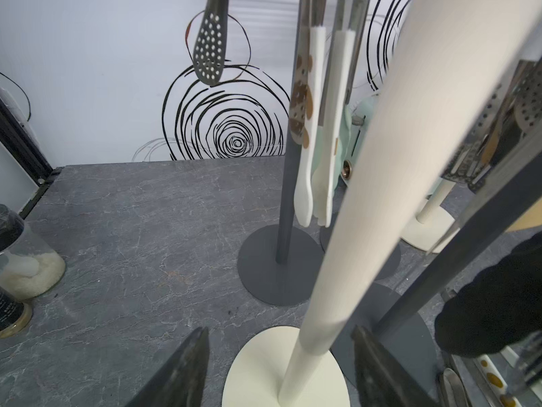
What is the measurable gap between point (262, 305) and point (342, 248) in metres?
0.281

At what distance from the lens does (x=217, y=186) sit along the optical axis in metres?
0.489

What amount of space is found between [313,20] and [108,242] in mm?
417

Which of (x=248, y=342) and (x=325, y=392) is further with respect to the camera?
(x=248, y=342)

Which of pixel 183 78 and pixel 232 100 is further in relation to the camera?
pixel 232 100

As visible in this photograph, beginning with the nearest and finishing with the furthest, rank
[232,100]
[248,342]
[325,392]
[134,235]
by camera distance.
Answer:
[325,392] → [248,342] → [134,235] → [232,100]

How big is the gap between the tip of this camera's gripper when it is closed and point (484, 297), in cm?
12.7

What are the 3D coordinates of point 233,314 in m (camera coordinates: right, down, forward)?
(-0.051, 0.142, 0.310)

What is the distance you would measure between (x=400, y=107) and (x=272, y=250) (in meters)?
0.348

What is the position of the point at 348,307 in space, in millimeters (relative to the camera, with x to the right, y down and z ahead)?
(29, 37, 85)

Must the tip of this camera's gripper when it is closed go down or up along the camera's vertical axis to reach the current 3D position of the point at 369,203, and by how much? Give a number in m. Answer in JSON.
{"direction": "up", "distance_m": 0.051}

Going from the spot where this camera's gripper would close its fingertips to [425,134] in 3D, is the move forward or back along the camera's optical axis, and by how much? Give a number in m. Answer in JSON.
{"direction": "back", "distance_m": 0.051}

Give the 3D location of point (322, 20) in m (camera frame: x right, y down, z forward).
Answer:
(0.028, -0.094, 0.124)

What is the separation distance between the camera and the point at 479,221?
146 mm

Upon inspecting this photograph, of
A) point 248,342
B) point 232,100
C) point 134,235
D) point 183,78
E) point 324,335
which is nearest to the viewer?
point 324,335

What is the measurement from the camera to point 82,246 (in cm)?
37.7

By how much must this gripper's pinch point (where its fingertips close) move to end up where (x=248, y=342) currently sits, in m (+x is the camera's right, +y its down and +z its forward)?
(-0.031, 0.112, 0.190)

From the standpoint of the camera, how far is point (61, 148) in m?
0.521

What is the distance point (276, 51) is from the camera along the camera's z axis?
47.0 cm

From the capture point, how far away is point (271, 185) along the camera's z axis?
499mm

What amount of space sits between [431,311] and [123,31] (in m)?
0.664

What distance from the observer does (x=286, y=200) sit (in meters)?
0.277

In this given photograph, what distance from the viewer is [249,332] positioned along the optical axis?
0.296 meters

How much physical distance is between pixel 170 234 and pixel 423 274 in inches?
14.53

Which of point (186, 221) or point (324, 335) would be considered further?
point (186, 221)

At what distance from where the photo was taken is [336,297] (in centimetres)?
8.2

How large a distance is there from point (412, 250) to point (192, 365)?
42.1 cm
